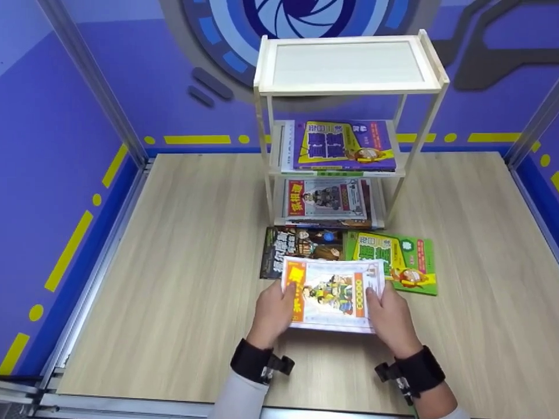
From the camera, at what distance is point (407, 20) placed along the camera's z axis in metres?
0.68

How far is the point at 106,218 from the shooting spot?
3.002ft

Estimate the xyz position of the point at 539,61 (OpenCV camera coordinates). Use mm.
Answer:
(626, -357, 729)

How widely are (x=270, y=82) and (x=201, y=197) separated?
49.8 centimetres

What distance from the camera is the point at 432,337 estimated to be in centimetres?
65.4

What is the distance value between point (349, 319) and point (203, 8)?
2.425 feet

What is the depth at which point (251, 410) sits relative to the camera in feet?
1.75

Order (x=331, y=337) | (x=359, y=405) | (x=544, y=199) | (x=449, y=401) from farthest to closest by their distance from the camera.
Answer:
(x=544, y=199), (x=331, y=337), (x=359, y=405), (x=449, y=401)

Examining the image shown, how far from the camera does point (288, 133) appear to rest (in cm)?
71.7

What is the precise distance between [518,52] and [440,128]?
0.25 metres

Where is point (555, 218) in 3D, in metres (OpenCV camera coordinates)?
(0.728, 0.024, 0.808)

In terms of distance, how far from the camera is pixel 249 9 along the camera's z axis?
68.3 centimetres

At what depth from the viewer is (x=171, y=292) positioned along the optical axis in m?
0.75

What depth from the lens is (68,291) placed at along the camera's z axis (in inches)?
30.56

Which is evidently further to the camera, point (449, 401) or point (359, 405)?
point (359, 405)

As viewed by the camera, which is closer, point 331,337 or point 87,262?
point 331,337

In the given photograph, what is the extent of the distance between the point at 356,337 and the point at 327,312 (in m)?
0.12

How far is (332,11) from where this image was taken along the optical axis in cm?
67.9

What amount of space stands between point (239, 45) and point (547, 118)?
0.84 meters

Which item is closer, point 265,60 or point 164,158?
point 265,60

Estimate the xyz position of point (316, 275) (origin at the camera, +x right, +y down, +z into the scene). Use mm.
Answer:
(79, 140, 651)

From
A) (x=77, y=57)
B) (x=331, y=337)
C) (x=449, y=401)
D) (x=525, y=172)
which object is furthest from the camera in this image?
(x=525, y=172)

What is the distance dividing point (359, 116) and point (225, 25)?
410 mm
